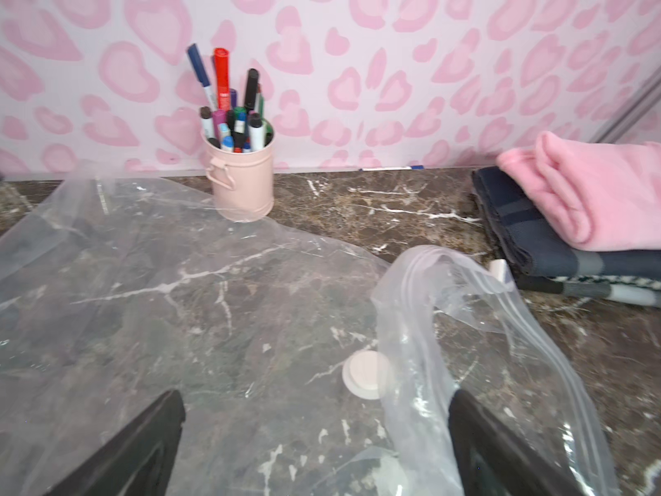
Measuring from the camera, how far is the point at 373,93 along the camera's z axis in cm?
46.7

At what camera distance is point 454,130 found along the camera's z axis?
56.9cm

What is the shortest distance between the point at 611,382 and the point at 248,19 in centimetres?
63.2

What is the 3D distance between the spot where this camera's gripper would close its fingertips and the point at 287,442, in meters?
0.22

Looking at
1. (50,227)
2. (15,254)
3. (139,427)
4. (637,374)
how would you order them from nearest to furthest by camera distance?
(139,427)
(15,254)
(50,227)
(637,374)

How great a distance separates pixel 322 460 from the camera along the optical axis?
265 millimetres

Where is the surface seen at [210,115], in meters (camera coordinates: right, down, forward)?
(-0.139, -0.142, 0.309)

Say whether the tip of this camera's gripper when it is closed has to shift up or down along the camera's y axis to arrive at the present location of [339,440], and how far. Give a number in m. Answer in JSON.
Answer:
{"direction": "down", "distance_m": 0.129}

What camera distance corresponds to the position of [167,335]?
0.984 feet

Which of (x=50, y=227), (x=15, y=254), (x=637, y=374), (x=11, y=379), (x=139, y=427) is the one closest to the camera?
(x=139, y=427)

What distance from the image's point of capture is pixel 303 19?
36.4cm

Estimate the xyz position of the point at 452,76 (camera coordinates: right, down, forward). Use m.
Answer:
(0.205, -0.272, 0.483)

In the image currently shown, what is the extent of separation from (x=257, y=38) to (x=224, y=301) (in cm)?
32.7

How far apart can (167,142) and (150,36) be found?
140mm

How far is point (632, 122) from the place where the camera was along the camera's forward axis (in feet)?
2.09

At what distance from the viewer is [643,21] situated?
19.68 inches

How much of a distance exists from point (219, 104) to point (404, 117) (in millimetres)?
342

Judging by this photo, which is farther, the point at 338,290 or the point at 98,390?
the point at 338,290

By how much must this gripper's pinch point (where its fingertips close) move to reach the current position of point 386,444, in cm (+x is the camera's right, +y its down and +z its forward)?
(6.1, 13.5, 18.7)

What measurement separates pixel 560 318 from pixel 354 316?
304 mm

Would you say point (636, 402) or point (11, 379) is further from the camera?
point (636, 402)

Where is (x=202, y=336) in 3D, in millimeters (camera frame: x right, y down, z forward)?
(-147, 94, 307)

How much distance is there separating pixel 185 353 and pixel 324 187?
0.32 meters

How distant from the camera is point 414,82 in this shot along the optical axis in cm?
47.1

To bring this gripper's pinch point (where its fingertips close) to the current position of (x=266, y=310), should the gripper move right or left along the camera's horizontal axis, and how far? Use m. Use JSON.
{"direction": "left", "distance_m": 0.074}

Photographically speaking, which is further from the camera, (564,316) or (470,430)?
(564,316)

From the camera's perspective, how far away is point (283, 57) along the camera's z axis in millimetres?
389
